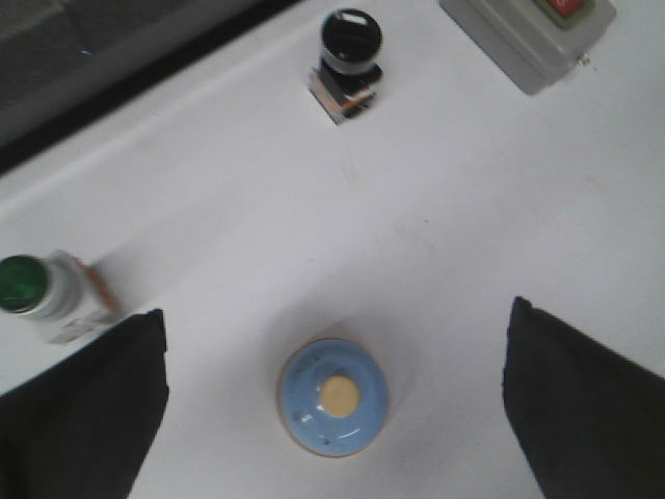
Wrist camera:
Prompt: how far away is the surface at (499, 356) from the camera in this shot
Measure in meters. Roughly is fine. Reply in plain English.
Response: The surface at (499, 356) is at a depth of 0.30 m.

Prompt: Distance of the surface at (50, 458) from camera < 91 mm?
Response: yes

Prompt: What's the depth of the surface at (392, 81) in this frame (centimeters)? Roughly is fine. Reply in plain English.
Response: The distance between the lens and the surface at (392, 81) is 35 cm.

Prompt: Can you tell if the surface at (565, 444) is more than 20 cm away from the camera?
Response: no

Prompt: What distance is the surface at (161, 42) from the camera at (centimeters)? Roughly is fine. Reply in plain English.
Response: Looking through the camera, the surface at (161, 42) is about 31 cm away.

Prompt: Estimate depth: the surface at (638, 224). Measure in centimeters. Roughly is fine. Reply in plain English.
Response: The distance between the lens and the surface at (638, 224) is 34 cm.

